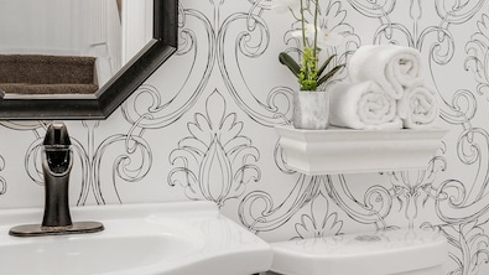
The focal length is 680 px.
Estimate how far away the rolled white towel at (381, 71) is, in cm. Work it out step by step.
Edges: (347, 72), (421, 72)
True size ≈ 16.9 cm
Apparent size = 421 - 347 = 74 px
Distance = focal length * true size / apparent size = 680 * 16.9 / 74 = 155.3 cm
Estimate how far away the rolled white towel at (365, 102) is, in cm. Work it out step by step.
Edges: (329, 105), (396, 105)
True size ≈ 15.0 cm
Apparent size = 396 - 329 = 67 px
Distance = focal length * true size / apparent size = 680 * 15.0 / 67 = 152.2 cm
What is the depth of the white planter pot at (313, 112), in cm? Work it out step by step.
Edges: (311, 90), (311, 130)
True size ≈ 9.0 cm
Apparent size = 130 - 90 = 40 px
Distance = focal length * true size / apparent size = 680 * 9.0 / 40 = 153.0 cm
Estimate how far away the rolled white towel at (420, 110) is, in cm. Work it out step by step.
Edges: (416, 84), (416, 129)
True size ≈ 10.4 cm
Apparent size = 129 - 84 = 45 px
Distance = focal length * true size / apparent size = 680 * 10.4 / 45 = 157.2 cm
